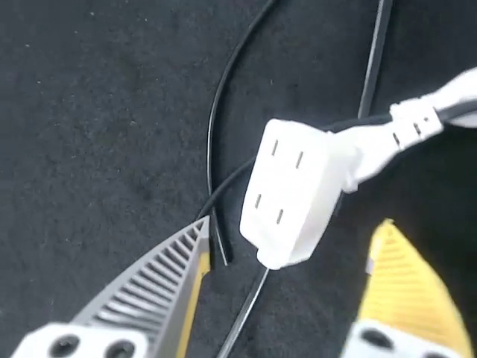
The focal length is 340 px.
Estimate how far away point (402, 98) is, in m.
0.137
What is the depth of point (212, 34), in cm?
15.6
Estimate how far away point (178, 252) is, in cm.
10.7
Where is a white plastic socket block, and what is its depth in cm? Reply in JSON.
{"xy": [300, 174], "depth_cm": 11.0}
